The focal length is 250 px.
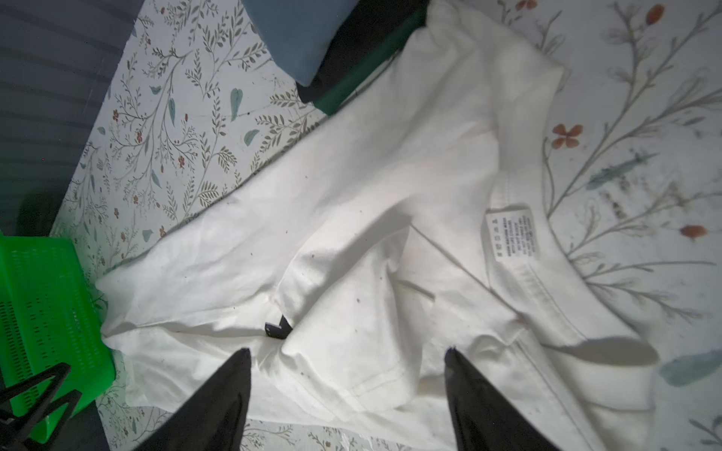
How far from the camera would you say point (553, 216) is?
0.146 meters

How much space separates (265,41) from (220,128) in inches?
5.88

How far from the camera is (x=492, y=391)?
71 millimetres

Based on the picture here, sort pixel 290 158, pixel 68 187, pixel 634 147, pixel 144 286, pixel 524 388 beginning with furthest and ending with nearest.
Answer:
pixel 68 187 → pixel 144 286 → pixel 290 158 → pixel 524 388 → pixel 634 147

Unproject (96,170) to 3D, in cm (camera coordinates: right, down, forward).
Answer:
(-43.9, -8.2, 44.2)

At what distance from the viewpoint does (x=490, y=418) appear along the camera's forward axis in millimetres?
68

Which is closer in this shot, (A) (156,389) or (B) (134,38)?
(B) (134,38)

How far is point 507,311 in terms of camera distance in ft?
0.532

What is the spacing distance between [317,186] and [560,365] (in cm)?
19.8

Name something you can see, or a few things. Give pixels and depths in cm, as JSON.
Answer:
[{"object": "dark tee", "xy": [343, 51], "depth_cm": 16.5}]

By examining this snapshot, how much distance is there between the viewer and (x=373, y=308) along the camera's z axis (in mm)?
171

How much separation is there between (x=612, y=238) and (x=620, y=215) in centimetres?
1.2

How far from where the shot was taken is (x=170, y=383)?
380mm

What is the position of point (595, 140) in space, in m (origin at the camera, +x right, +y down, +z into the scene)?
(0.132, -0.039, 0.134)

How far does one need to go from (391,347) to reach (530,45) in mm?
187

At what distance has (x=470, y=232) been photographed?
0.168m

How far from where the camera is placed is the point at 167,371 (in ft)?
1.268

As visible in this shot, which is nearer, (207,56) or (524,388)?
(524,388)
